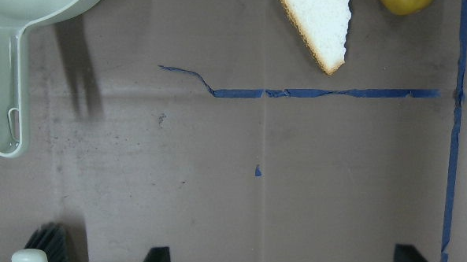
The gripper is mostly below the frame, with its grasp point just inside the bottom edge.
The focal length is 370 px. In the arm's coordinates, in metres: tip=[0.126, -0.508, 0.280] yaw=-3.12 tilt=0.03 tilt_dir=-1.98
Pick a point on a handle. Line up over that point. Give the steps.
Handle: pixel (14, 123)
Spot straight below the gripper: (261, 151)
Gap right in the image ≈ -0.253 m
Gap up in the image ≈ 0.045 m
Image right, in the arm's axes = (cos(yaw), sin(yaw)) = (cos(-3.12), sin(-3.12)) = (-1.000, -0.022)
Image up, in the arm's axes = (-sin(yaw), cos(yaw)) = (0.022, -1.000)
Move = gap right × image right + gap up × image up = -0.253 × (-1.000, -0.022) + 0.045 × (0.022, -1.000) = (0.254, -0.039) m
Goal = tip + move = (0.126, -0.508) + (0.254, -0.039) = (0.380, -0.547) m
Length of the move = √(0.254² + (-0.039)²) = 0.257 m
Lined up to begin with (within 0.02 m)? 0.257 ≥ 0.02, so no
